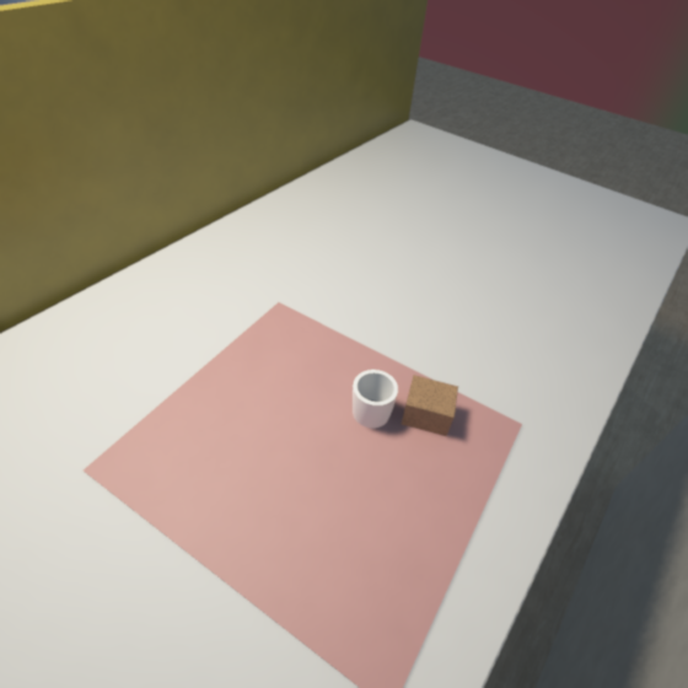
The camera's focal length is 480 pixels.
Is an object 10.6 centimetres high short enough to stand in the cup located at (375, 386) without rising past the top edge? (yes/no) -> No
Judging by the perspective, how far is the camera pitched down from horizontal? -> 46 degrees
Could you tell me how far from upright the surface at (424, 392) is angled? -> 90 degrees
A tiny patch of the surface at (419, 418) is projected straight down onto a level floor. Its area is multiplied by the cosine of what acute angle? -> 90 degrees
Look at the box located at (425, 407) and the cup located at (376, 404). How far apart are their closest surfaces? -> 1.4 centimetres
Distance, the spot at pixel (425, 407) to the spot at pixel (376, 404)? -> 6.4 centimetres
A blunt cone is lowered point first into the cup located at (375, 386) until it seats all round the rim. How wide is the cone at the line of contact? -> 4.7 centimetres
